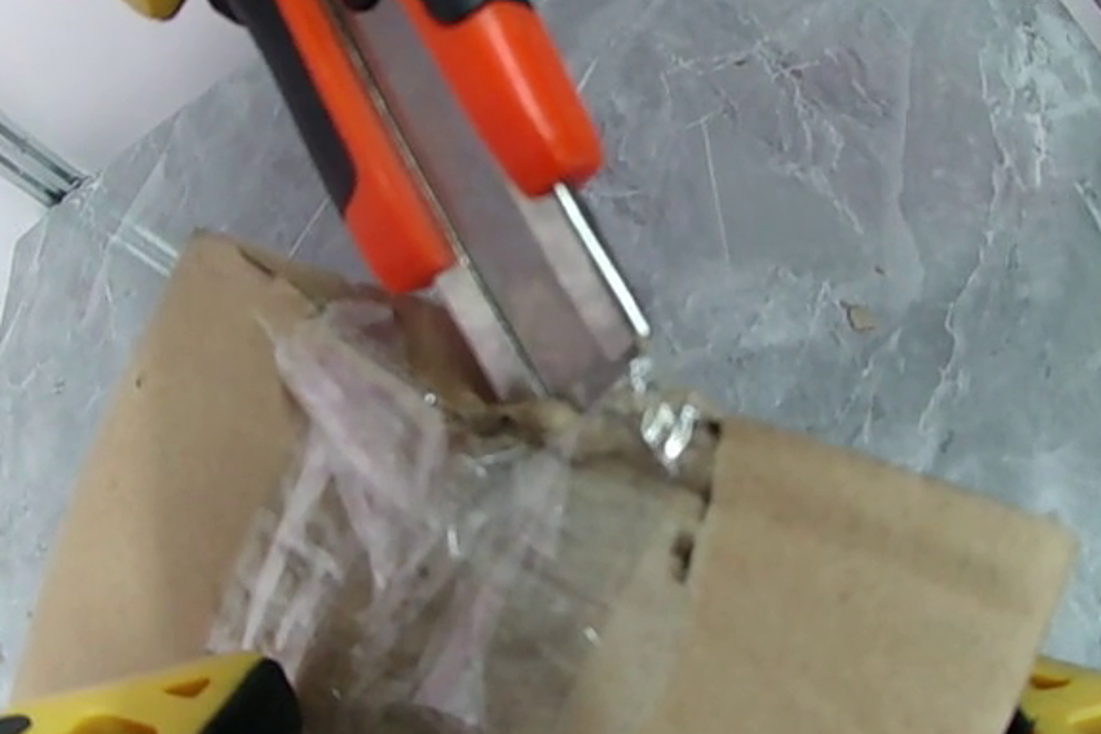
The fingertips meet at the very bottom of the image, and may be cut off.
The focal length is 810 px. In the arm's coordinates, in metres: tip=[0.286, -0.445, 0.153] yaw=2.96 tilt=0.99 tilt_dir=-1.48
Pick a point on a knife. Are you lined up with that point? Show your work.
Knife: at (450, 94)
Spot straight below the gripper: (639, 705)
Gap right in the image ≈ -0.004 m
Gap up in the image ≈ 0.062 m
Image right, in the arm's axes = (cos(yaw), sin(yaw)) = (cos(2.96), sin(2.96)) = (-0.984, 0.181)
Image up, in the arm's axes = (-sin(yaw), cos(yaw)) = (-0.181, -0.984)
Move = gap right × image right + gap up × image up = -0.004 × (-0.984, 0.181) + 0.062 × (-0.181, -0.984) = (-0.007, -0.062) m
Target = tip + move = (0.286, -0.445) + (-0.007, -0.062) = (0.279, -0.507) m
Length of the move = √((-0.007)² + (-0.062)²) = 0.062 m
Lined up (within 0.02 m)? 0.062 ≥ 0.02, so no
